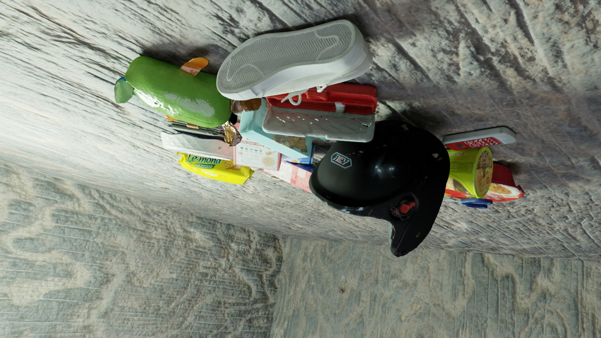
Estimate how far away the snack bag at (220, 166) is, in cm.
133.8
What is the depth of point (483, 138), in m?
0.85
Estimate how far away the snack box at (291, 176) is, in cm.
111.4
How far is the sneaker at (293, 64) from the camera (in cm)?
63.3
